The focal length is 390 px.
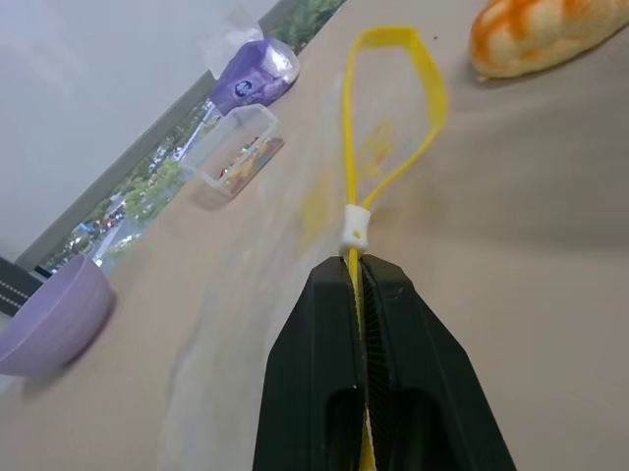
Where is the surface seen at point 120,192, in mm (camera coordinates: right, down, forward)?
(-318, -79, 628)

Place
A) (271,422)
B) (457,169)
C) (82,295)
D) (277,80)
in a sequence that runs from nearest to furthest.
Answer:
(271,422), (457,169), (82,295), (277,80)

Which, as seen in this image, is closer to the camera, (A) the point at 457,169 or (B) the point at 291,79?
(A) the point at 457,169

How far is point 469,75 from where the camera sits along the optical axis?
0.246 metres

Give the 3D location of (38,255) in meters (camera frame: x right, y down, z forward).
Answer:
(-0.410, 0.021, 0.568)

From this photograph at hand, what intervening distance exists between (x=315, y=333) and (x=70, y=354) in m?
0.345

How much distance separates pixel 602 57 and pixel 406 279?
0.191 metres

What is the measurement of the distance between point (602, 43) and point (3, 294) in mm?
671

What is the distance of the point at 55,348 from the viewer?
1.038ft

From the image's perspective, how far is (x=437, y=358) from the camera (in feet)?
0.211

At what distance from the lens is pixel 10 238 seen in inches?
21.38

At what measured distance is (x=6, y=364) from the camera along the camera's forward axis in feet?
0.989

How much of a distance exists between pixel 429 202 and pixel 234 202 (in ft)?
0.706

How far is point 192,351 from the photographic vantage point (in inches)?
8.87

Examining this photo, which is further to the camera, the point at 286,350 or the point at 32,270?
the point at 32,270

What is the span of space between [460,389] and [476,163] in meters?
0.156

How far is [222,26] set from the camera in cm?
49.6

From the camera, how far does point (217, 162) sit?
1.404ft

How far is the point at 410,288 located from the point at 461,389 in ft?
0.071

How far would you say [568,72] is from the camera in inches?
7.75

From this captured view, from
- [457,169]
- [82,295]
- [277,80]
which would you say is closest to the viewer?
[457,169]

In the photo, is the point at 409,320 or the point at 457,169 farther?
the point at 457,169

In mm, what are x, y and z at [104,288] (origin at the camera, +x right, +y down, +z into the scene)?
(-197, 45, 361)
